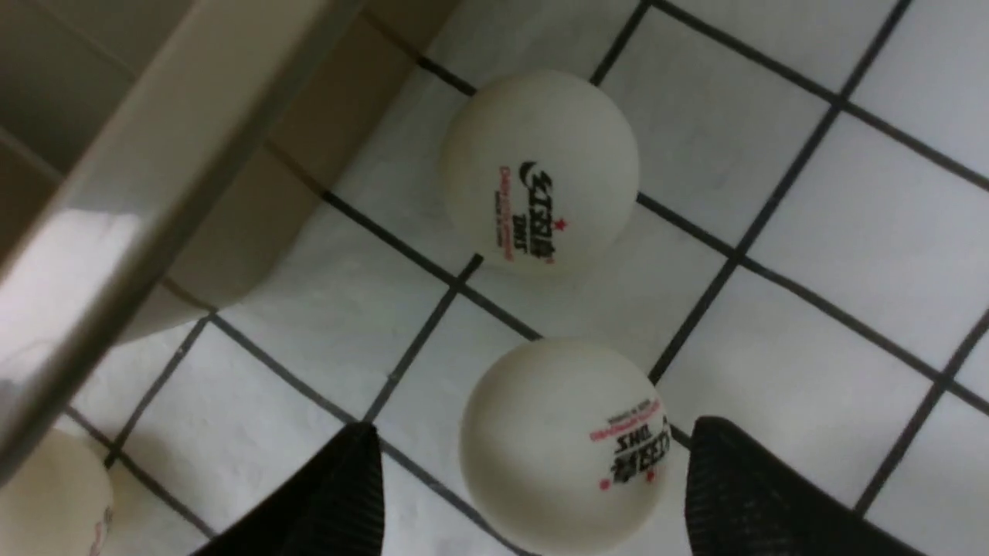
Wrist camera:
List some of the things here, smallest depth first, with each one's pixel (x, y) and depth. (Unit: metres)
1. white ping pong ball: [564, 444]; 0.114 m
2. white ping pong ball: [539, 170]; 0.119 m
3. white plastic container: [59, 503]; 0.144 m

